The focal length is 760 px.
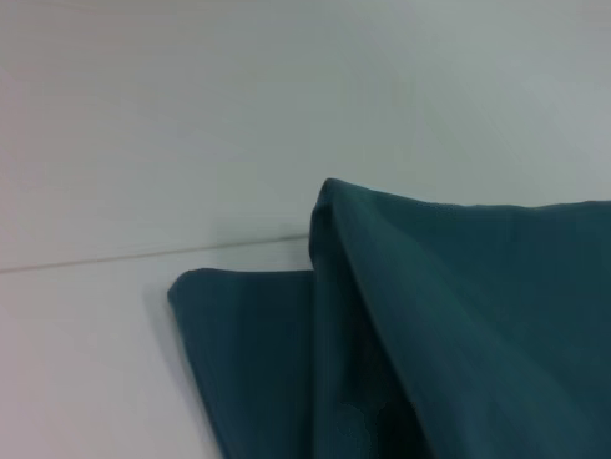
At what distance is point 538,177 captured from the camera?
0.457 meters

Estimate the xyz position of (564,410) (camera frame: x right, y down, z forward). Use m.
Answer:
(0.101, 0.071, 0.296)

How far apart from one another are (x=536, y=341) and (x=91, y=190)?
8.72 inches

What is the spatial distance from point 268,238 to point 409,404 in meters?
0.118

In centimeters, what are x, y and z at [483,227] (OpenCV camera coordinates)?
(9.3, -0.1, 39.5)

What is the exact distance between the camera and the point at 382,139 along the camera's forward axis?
0.466m

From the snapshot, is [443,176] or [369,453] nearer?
[369,453]

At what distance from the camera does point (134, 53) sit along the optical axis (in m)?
0.511

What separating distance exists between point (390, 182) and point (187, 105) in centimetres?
13.4

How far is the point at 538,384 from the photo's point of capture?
30.5 cm

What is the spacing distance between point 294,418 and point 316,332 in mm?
42

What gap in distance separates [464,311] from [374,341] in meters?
0.052

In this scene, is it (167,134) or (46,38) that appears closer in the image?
(167,134)

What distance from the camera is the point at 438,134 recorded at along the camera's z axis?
0.485 metres

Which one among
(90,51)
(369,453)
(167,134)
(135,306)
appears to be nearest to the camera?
(369,453)

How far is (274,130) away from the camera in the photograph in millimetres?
454

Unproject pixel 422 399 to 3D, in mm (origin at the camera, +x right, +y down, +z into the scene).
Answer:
(43, 63, 279)

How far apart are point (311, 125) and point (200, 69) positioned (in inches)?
3.66

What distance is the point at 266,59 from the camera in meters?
0.539

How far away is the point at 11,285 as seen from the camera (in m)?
0.316

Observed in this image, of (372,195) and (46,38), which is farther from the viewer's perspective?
(46,38)

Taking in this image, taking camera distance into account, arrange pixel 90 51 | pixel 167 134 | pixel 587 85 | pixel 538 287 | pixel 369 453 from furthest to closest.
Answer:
1. pixel 587 85
2. pixel 90 51
3. pixel 167 134
4. pixel 538 287
5. pixel 369 453

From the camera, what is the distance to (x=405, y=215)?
1.285ft
